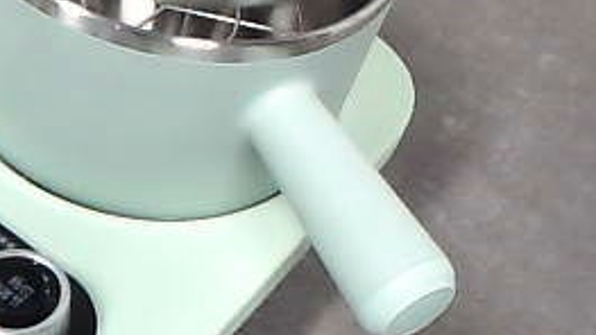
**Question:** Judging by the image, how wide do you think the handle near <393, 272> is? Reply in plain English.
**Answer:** The handle near <393, 272> measures 27 mm across.

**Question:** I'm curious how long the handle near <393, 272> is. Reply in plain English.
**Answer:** Judging from the image, the handle near <393, 272> is about 87 mm long.

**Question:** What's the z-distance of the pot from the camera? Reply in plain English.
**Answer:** The range from the camera to the pot is 298 mm.

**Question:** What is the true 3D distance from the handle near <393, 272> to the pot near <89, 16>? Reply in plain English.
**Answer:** The 3D distance between the handle near <393, 272> and the pot near <89, 16> comes to 115 mm.

